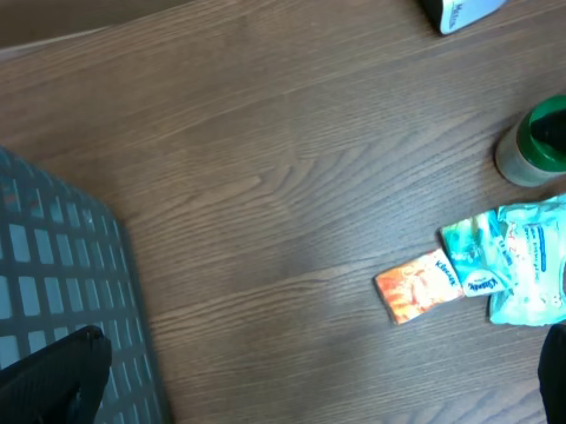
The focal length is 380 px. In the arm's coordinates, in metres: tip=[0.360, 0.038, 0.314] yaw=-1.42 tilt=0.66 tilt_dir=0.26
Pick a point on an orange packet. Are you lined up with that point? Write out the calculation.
Orange packet: pixel (420, 284)
Where the gripper would land if it went straight down: (336, 303)
Error right in the image ≈ 0.082 m
Error up in the image ≈ 0.021 m
Image right, in the arm's axes = (cos(yaw), sin(yaw)) = (cos(-1.42), sin(-1.42)) = (0.150, -0.989)
Image up, in the arm's axes = (-sin(yaw), cos(yaw)) = (0.989, 0.150)
Move = error right × image right + error up × image up = 0.082 × (0.150, -0.989) + 0.021 × (0.989, 0.150) = (0.033, -0.078) m
Goal = tip + move = (0.360, 0.038) + (0.033, -0.078) = (0.393, -0.040) m
Length of the move = √(0.033² + (-0.078)²) = 0.085 m
Lined up (within 0.02 m)? 0.085 ≥ 0.02, so no
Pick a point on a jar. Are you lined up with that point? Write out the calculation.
Jar: pixel (530, 160)
Where the gripper would land if it went straight down: (336, 303)
Error right in the image ≈ 0.181 m
Error up in the image ≈ 0.133 m
Image right, in the arm's axes = (cos(yaw), sin(yaw)) = (cos(-1.42), sin(-1.42)) = (0.150, -0.989)
Image up, in the arm's axes = (-sin(yaw), cos(yaw)) = (0.989, 0.150)
Move = error right × image right + error up × image up = 0.181 × (0.150, -0.989) + 0.133 × (0.989, 0.150) = (0.159, -0.159) m
Goal = tip + move = (0.360, 0.038) + (0.159, -0.159) = (0.519, -0.121) m
Length of the move = √(0.159² + (-0.159)²) = 0.225 m
Lined up (within 0.02 m)? 0.225 ≥ 0.02, so no
